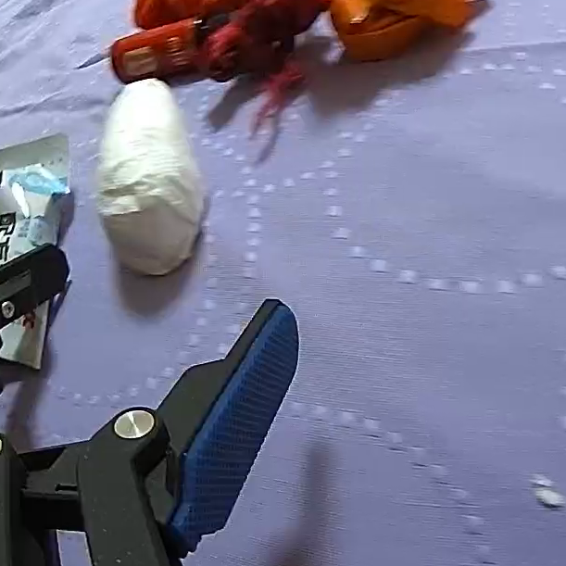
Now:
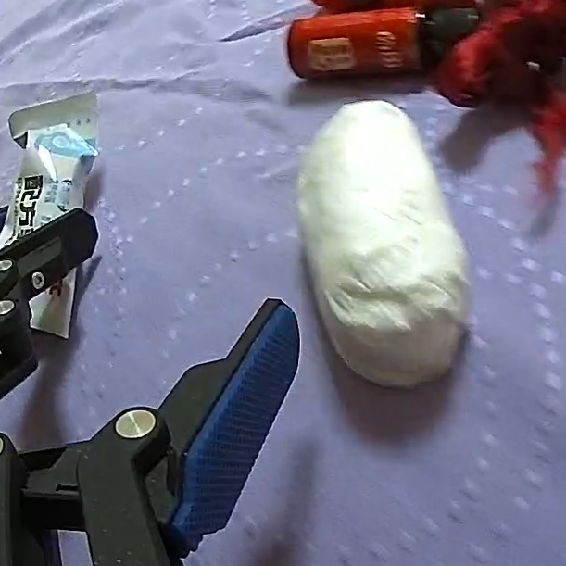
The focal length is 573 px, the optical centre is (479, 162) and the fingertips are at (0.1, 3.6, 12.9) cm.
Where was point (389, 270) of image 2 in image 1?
[126, 174]
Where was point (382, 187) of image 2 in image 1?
[133, 128]
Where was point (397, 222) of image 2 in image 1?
[137, 146]
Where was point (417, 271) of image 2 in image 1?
[143, 172]
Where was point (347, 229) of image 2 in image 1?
[106, 154]
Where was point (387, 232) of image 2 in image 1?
[129, 152]
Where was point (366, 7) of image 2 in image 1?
[165, 23]
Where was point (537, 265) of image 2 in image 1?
[256, 182]
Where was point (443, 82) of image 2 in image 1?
[204, 66]
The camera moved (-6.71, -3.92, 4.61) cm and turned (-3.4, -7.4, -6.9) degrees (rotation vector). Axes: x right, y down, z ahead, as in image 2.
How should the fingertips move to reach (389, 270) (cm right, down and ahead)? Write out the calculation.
Same point in image 1: (126, 174)
Lens distortion: too large to triangulate
Depth ≈ 11.5 cm
Right of the camera = (x - centre x) × depth / focal length = (389 - 479) × 11.5 / 573 = -1.8 cm
Down from the camera = (y - centre y) × depth / focal length = (270 - 162) × 11.5 / 573 = 2.2 cm
Offset = (right, down, depth) - fingertips = (-1.8, 2.2, 11.5) - (0.1, 3.6, 12.9) = (-1.9, -1.4, -1.4) cm
Between the fingers? maybe
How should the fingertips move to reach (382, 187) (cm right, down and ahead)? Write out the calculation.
Same point in image 1: (133, 128)
Lens distortion: too large to triangulate
Depth ≈ 12.7 cm
Right of the camera = (x - centre x) × depth / focal length = (382 - 479) × 12.7 / 573 = -2.1 cm
Down from the camera = (y - centre y) × depth / focal length = (187 - 162) × 12.7 / 573 = 0.6 cm
Offset = (right, down, depth) - fingertips = (-2.1, 0.6, 12.7) - (0.1, 3.6, 12.9) = (-2.2, -3.0, -0.2) cm
Between the fingers? no
